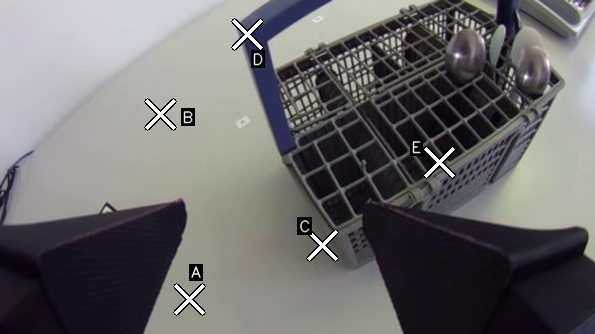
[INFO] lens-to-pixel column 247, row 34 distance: 5.0 inches
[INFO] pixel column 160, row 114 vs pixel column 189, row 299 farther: pixel column 160, row 114
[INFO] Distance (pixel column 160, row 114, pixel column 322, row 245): 13.3 inches
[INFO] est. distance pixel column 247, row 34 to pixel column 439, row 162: 5.1 inches
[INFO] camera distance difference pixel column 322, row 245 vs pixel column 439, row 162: 4.3 inches
